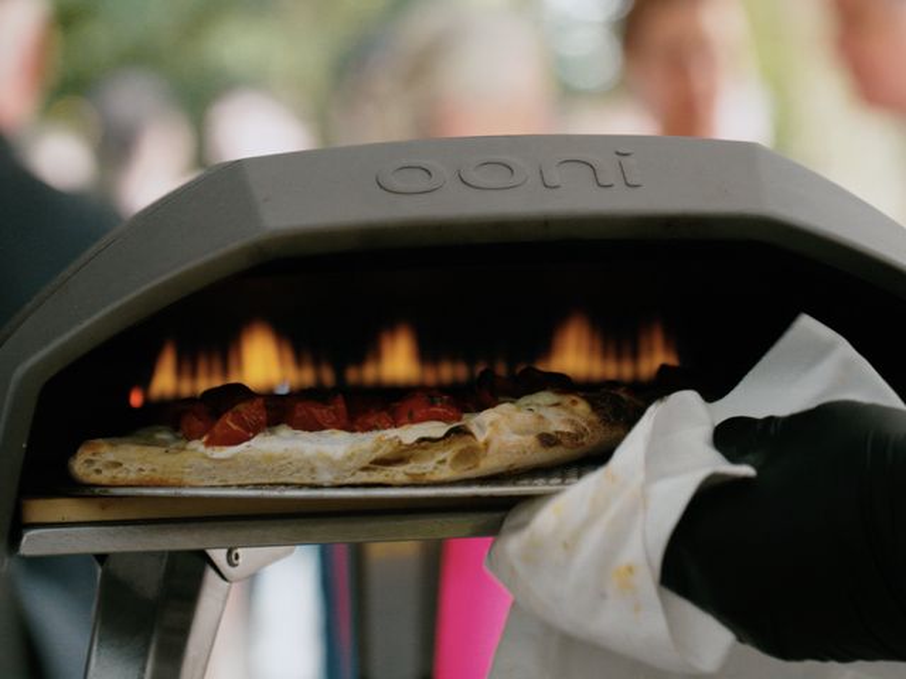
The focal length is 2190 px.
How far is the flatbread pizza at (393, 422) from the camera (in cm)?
85.6
